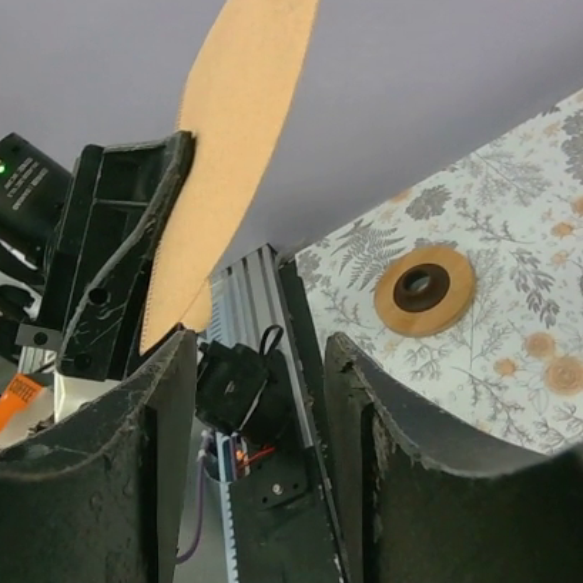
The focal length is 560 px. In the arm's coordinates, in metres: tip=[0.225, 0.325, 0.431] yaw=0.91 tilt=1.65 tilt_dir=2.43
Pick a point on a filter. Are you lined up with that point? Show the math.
Filter: at (241, 91)
Spot straight below the gripper: below the image
Error right in the image ≈ 0.020 m
Error up in the image ≈ 0.054 m
Image right, in the arm's axes = (cos(yaw), sin(yaw)) = (cos(0.91), sin(0.91)) = (0.614, 0.790)
Image up, in the arm's axes = (-sin(yaw), cos(yaw)) = (-0.790, 0.614)
Move = error right × image right + error up × image up = 0.020 × (0.614, 0.790) + 0.054 × (-0.790, 0.614) = (-0.030, 0.049) m
New position = tip + move = (0.225, 0.325) + (-0.030, 0.049) = (0.195, 0.374) m
Length of the move = √((-0.030)² + 0.049²) = 0.057 m
Lined up (within 0.02 m)? 0.057 ≥ 0.02, so no
